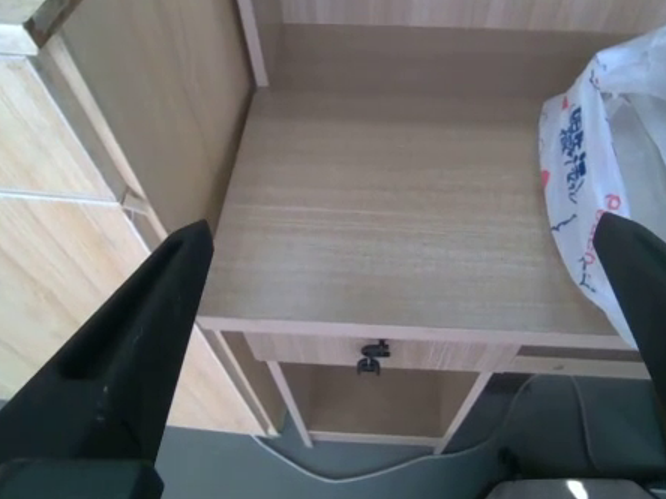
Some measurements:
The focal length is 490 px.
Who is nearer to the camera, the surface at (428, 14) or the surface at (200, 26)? surface at (200, 26)
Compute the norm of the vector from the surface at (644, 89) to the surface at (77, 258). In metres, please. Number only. 0.640
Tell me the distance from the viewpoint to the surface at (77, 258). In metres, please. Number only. 0.483
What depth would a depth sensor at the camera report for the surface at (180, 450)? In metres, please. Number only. 1.077
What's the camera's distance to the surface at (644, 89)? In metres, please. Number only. 0.568
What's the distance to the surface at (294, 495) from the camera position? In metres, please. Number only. 1.022
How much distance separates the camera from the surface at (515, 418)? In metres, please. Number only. 1.080
